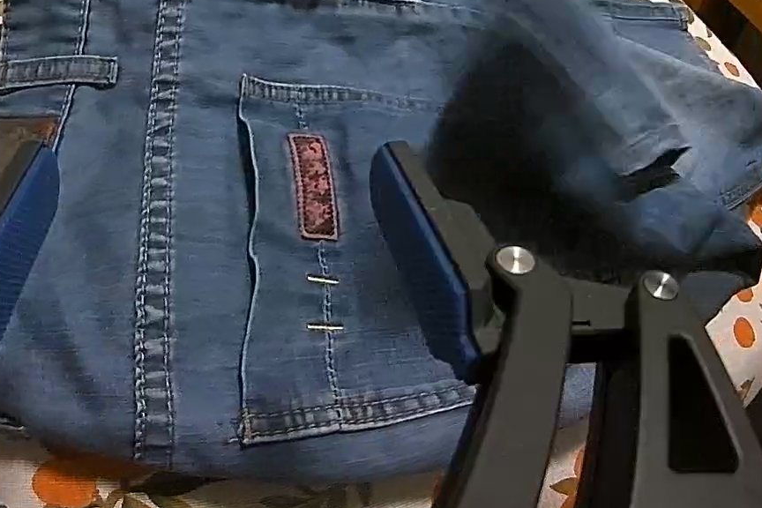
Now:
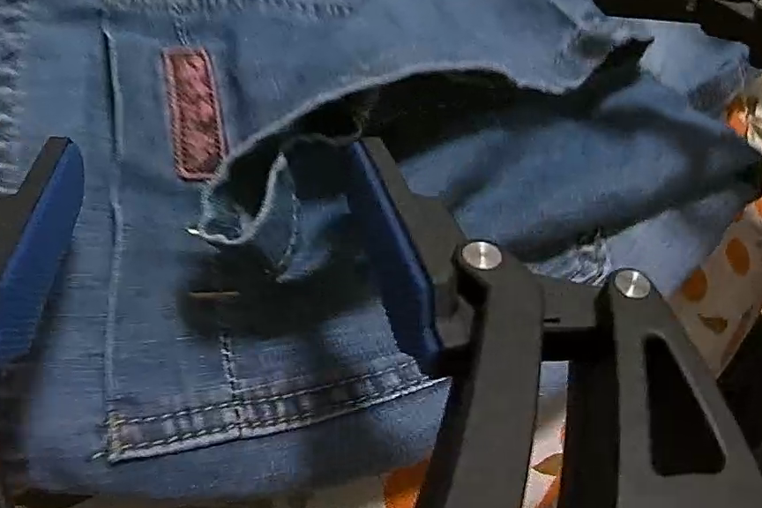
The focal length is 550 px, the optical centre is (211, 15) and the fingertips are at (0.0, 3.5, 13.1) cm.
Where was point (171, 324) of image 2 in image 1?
[292, 347]
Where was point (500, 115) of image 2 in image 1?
[555, 201]
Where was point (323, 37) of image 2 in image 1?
[415, 129]
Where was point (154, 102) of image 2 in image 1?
[282, 177]
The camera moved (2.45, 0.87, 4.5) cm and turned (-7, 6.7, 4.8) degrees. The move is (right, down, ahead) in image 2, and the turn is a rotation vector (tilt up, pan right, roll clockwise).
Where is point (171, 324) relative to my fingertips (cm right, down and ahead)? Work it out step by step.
In image 1: (292, 347)
Lens distortion: too large to triangulate
Depth by eye ≈ 11.8 cm
Right of the camera ≈ -1.0 cm
Down from the camera ≈ 7.5 cm
Offset = (right, down, depth) − fingertips = (-1.0, 7.5, 11.8) − (0.0, 3.5, 13.1) = (-1.0, 4.0, -1.3) cm
If I closed now, would that point be between the fingertips? no
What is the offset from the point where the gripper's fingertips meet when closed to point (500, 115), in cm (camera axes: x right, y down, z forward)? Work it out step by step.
In image 1: (555, 201)
Lens distortion: too large to triangulate
Depth by eye ≈ 15.8 cm
Right of the camera ≈ 9.4 cm
Down from the camera ≈ 3.2 cm
Offset = (right, down, depth) − fingertips = (9.4, 3.2, 15.8) − (0.0, 3.5, 13.1) = (9.4, -0.3, 2.7) cm
If I closed now, would that point be between the fingertips? no
